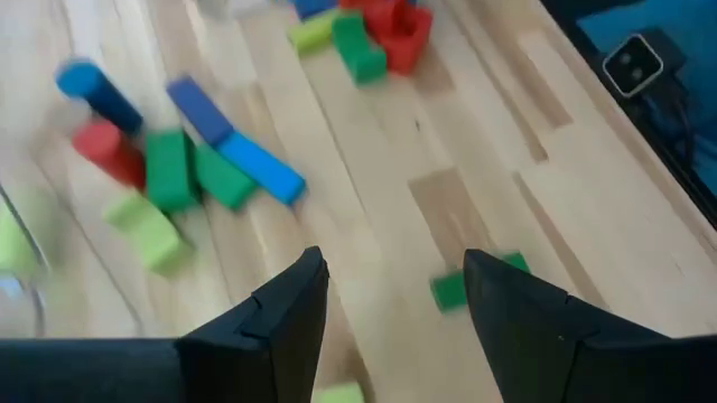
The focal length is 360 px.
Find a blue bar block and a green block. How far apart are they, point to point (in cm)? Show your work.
Blue bar block: at (83, 82), depth ~ 26.3 cm
Green block: at (225, 183), depth ~ 28.8 cm
Difference across the image ~ 12.0 cm
Depth difference = 28.8 - 26.3 = 2.5 cm
Total distance = sqrt(difference across the image**2 + depth difference**2) = sqrt(12.0**2 + 2.5**2) = 12.3 cm
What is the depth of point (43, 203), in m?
0.29
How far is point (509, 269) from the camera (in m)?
0.09
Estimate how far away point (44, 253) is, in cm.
27.3
